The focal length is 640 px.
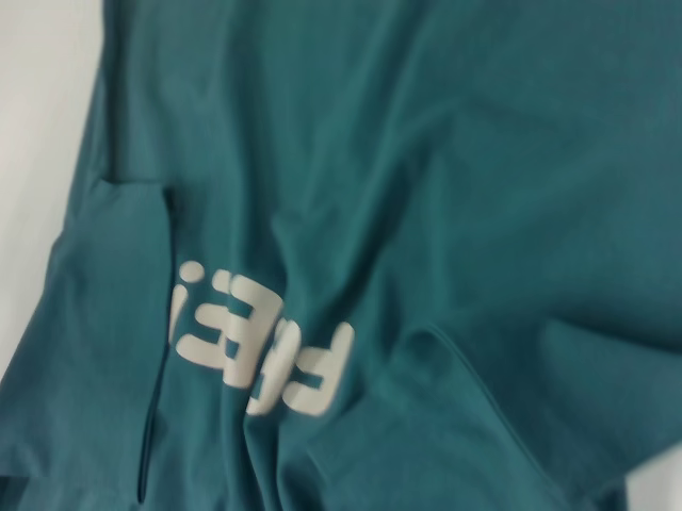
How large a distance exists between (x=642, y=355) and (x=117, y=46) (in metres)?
0.408

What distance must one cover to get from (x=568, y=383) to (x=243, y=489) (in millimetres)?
166

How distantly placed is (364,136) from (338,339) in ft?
0.346

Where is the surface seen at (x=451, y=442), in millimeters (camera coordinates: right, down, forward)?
(43, 76, 267)

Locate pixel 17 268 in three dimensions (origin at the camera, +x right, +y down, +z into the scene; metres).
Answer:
(-0.248, 0.008, 0.490)

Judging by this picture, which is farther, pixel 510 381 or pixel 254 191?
pixel 254 191

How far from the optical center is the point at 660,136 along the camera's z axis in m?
0.254

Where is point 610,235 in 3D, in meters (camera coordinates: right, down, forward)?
(0.103, -0.009, 0.255)

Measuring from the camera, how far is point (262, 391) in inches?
12.67

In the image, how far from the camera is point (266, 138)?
1.225 feet

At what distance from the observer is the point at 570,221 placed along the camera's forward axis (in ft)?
0.872

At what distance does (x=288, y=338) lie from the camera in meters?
0.318

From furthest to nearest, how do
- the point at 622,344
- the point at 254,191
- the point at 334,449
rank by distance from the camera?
1. the point at 254,191
2. the point at 334,449
3. the point at 622,344

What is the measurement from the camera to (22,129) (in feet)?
1.758

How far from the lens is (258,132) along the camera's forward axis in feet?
1.239

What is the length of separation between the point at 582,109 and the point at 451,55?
7.3 cm

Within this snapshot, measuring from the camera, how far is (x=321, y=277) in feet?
1.056

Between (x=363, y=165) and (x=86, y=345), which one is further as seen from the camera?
(x=86, y=345)

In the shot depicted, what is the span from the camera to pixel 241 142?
0.375 m

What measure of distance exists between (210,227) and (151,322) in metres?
0.066

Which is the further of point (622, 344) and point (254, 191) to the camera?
point (254, 191)

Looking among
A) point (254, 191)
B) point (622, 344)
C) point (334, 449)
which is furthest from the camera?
point (254, 191)

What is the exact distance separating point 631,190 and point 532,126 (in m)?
0.053
